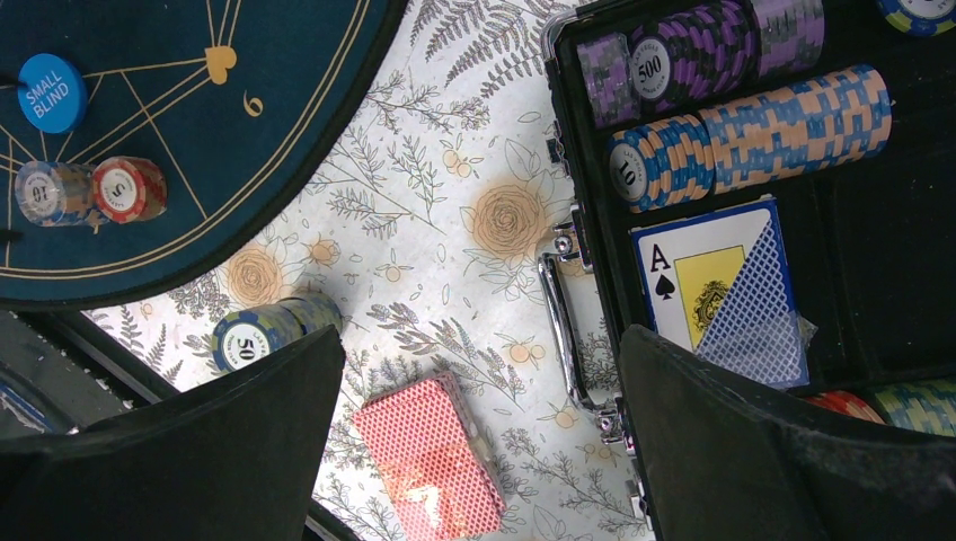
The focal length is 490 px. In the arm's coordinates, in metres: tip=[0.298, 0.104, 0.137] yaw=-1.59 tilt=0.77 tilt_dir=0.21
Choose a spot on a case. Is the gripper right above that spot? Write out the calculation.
Case: at (903, 283)
Going straight down, the gripper lands at: (533, 277)
Offset right in the image: about 0.177 m
Offset up in the image: about 0.003 m
Image right, in the arm's axes = (cos(yaw), sin(yaw)) = (cos(-1.59), sin(-1.59)) = (-0.019, -1.000)
Image up, in the arm's axes = (-sin(yaw), cos(yaw)) = (1.000, -0.019)
Move = offset right * image right + offset up * image up = 0.177 * (-0.019, -1.000) + 0.003 * (1.000, -0.019) = (0.000, -0.177) m
Target = tip + move = (0.298, 0.104) + (0.000, -0.177) = (0.298, -0.073) m
Length of the move = sqrt(0.000^2 + (-0.177)^2) = 0.177 m
Lined up (within 0.02 m)? 0.177 >= 0.02, so no
